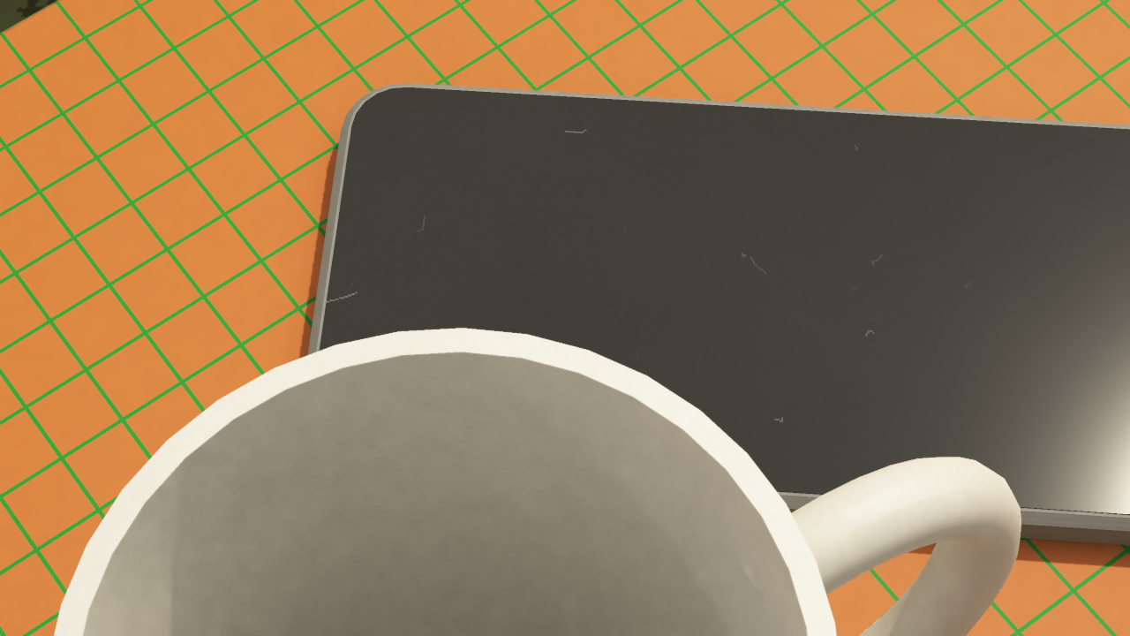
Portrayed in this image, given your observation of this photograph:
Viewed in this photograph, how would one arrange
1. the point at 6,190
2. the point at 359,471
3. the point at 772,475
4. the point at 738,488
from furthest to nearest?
1. the point at 6,190
2. the point at 772,475
3. the point at 359,471
4. the point at 738,488

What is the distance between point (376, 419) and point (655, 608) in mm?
53

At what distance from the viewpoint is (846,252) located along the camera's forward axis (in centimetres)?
38.3

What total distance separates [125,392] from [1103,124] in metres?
0.164

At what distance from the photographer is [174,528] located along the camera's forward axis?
27.1 cm

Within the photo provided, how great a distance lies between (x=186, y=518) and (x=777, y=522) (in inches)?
2.62

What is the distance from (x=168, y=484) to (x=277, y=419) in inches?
0.60

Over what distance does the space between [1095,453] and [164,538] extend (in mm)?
157

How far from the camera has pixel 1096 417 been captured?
36.9 centimetres

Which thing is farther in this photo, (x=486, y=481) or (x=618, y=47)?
(x=618, y=47)

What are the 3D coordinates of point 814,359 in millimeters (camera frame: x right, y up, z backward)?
(38, -6, -374)

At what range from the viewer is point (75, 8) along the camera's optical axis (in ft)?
1.373

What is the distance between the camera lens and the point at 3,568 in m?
0.368

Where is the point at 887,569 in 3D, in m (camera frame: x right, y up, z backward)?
(0.049, -0.038, -0.366)

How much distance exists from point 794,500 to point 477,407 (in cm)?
9.6

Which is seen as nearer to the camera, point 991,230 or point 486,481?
point 486,481

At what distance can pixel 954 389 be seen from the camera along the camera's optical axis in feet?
1.218

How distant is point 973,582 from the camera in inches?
11.99

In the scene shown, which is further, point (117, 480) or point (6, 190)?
point (6, 190)

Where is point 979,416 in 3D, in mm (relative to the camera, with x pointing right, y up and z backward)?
(63, -15, -369)

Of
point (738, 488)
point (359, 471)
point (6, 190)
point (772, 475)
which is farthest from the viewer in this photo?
point (6, 190)

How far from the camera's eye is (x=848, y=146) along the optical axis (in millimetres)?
393

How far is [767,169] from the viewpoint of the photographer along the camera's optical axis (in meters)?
0.391
